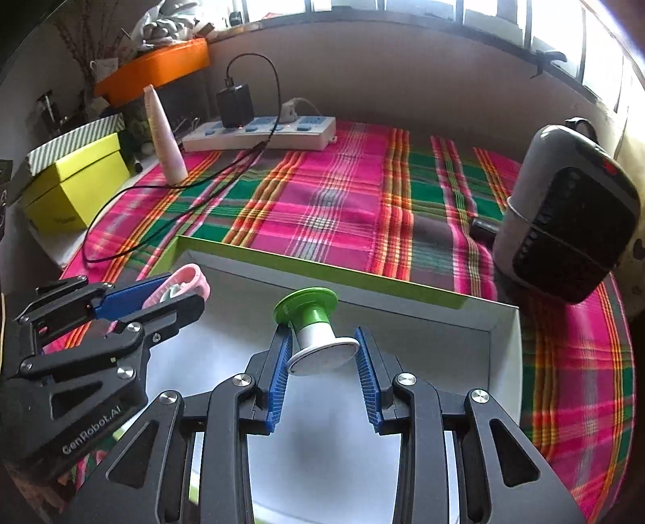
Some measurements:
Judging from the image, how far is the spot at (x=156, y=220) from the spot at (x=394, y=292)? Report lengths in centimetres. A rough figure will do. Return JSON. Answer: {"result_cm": 27}
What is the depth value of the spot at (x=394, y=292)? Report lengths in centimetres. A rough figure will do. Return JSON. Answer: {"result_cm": 14}
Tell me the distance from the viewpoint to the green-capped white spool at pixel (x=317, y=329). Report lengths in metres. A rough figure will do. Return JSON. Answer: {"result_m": 0.11}
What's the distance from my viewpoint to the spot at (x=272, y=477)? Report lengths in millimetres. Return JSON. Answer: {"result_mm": 100}
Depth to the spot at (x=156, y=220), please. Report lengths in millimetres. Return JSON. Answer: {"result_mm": 241}
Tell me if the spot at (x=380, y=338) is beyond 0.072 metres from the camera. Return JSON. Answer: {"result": true}
